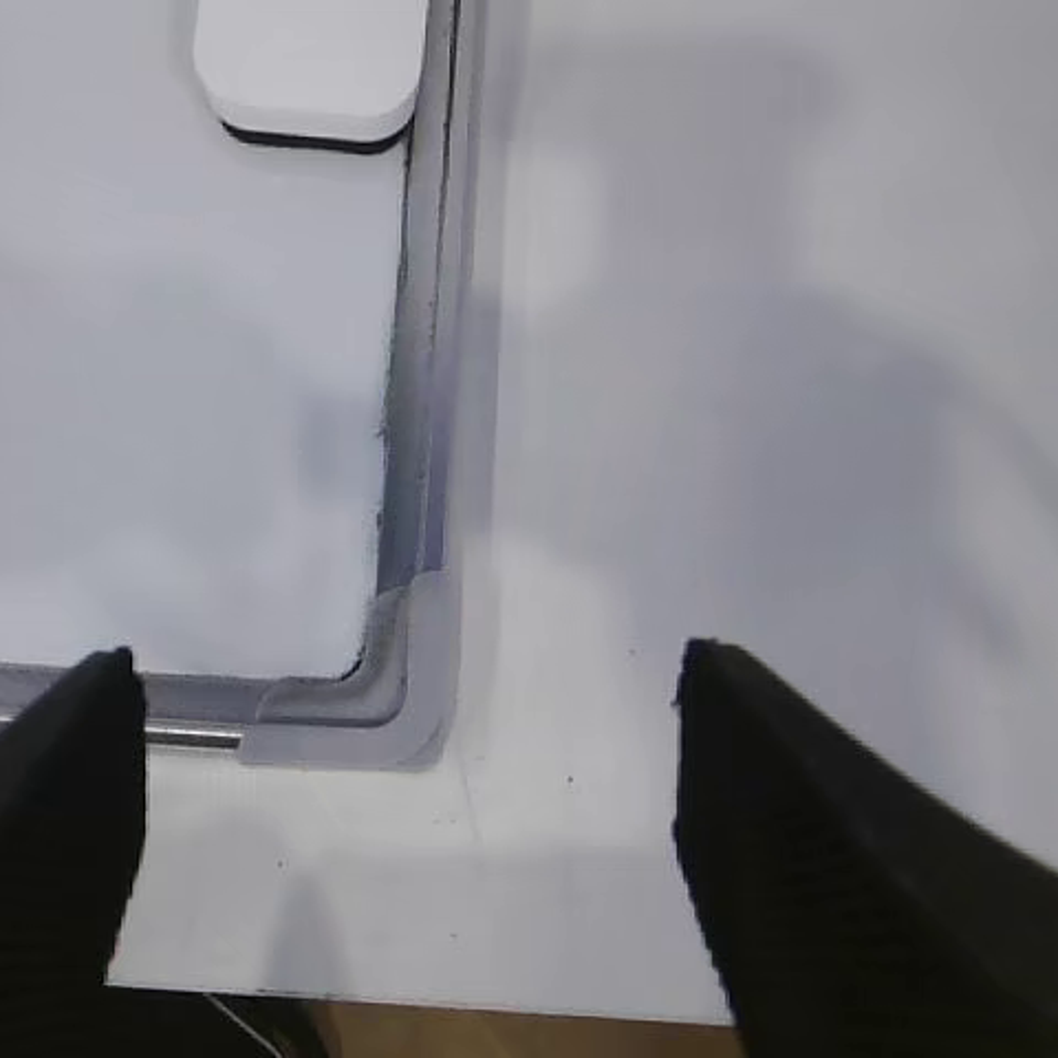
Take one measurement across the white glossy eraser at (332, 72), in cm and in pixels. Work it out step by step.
Physical size: about 6.0 cm
Endpoints: (197, 72), (419, 72)
Size in the image = 419 - 197 = 222 px
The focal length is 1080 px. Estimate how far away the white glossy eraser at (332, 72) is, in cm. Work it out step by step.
Distance = focal length * physical size / size in the image = 1080 * 6.0 / 222 = 29.2 cm
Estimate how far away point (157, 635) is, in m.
0.27
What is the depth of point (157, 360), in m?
0.29
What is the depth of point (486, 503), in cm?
28.8
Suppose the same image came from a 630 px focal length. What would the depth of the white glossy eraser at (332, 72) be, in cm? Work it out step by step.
Distance = focal length * physical size / size in the image = 630 * 6.0 / 222 = 17.0 cm
